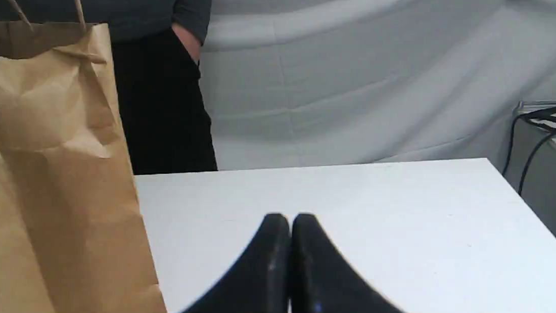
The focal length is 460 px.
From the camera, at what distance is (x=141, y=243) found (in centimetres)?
34.8

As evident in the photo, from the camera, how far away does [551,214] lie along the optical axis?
109.2 cm

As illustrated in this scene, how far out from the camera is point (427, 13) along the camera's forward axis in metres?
1.11

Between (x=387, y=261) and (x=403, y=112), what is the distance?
835mm

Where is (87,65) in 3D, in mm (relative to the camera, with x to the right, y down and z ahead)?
(-126, -61, 309)

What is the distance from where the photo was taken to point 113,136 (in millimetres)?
320

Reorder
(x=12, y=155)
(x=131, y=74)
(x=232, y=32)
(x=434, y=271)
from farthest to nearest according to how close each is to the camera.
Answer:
(x=232, y=32), (x=131, y=74), (x=434, y=271), (x=12, y=155)

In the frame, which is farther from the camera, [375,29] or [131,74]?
[375,29]

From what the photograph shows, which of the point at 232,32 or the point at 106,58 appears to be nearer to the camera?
the point at 106,58

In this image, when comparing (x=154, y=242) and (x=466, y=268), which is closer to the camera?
(x=466, y=268)

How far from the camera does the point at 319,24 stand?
43.72 inches

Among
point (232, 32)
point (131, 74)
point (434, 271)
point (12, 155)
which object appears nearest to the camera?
point (12, 155)

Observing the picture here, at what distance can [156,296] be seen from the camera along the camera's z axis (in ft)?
1.19

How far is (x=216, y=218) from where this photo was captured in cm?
60.2

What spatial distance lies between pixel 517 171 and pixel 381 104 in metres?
0.43

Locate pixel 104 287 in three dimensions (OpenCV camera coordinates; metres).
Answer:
(-0.123, 0.093, 0.339)

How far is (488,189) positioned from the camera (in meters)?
0.61

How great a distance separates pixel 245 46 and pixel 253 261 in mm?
1097

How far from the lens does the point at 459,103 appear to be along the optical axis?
124.7 cm

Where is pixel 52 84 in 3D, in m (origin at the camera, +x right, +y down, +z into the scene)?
(-0.144, -0.046, 0.298)

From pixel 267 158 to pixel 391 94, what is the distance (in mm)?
392

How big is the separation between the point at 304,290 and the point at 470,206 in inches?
21.66

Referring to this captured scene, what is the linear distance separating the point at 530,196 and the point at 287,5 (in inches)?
30.93
